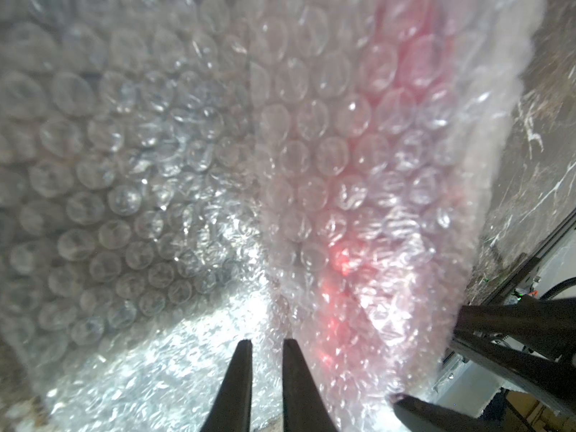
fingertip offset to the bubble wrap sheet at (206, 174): left by 2.2 cm; up by 6.1 cm; forward by 2.3 cm
